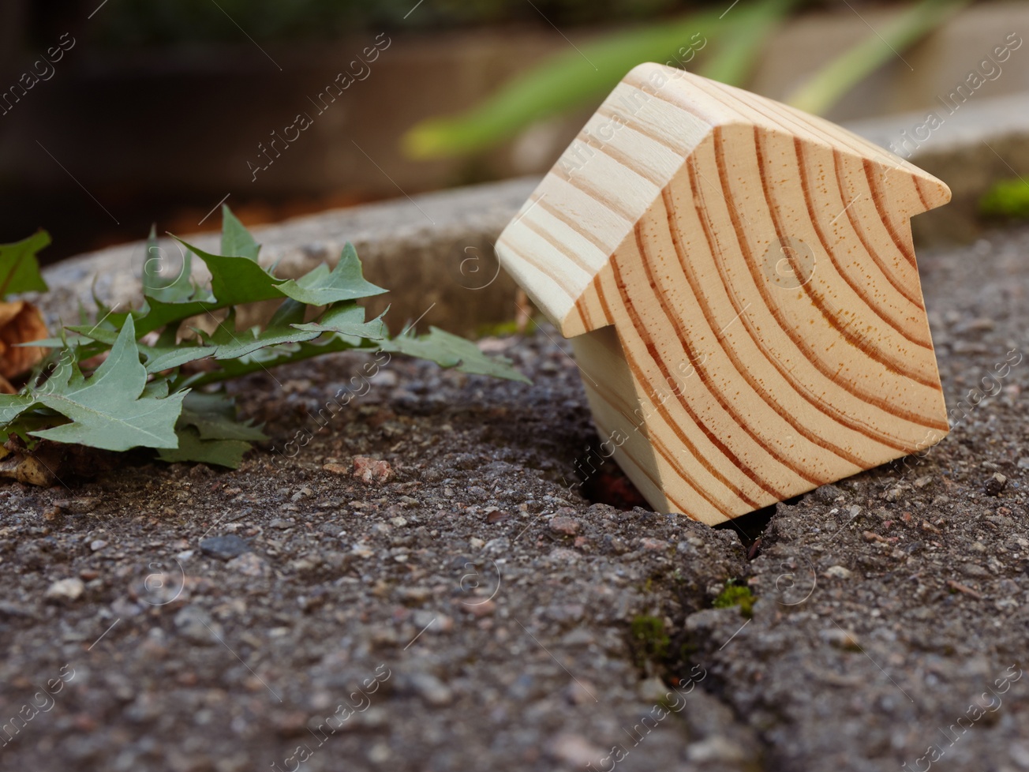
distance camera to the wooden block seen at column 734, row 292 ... 20.9 cm.
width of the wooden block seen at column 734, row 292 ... 5.8 cm.
